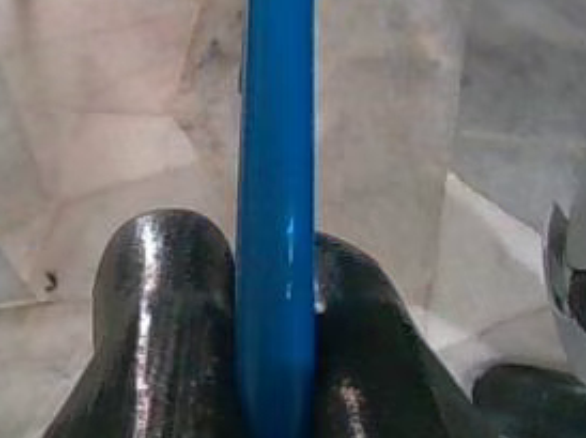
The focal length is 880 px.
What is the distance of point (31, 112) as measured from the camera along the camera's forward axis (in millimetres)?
964

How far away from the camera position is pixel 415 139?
2.931 feet

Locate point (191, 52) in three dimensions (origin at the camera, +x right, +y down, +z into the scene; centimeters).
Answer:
(-11.7, -19.0, 97.7)

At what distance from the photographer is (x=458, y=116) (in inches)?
35.40

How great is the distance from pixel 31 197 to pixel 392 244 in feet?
1.271

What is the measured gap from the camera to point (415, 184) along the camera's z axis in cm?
87.1

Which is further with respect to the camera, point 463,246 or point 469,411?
point 463,246

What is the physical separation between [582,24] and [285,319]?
3.052 feet

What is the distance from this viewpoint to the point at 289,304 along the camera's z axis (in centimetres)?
7.1

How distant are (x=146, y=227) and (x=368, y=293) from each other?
0.076ft

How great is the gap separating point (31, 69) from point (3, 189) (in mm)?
160

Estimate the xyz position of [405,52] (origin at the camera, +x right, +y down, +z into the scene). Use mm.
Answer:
(117, -178, 941)

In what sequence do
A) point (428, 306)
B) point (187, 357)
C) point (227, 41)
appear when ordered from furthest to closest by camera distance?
point (227, 41) → point (428, 306) → point (187, 357)

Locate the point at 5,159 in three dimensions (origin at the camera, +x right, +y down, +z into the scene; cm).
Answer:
(-32.4, -6.7, 94.1)

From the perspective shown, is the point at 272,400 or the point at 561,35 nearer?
the point at 272,400

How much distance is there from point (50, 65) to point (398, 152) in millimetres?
419

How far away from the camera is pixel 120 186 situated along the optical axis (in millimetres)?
910

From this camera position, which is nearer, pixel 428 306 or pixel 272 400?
pixel 272 400

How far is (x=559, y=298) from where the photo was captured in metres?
0.452

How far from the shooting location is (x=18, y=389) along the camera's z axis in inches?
32.42

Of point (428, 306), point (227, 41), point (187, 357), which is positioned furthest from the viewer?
point (227, 41)

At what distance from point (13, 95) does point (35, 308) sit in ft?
0.896

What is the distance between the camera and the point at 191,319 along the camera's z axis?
71mm
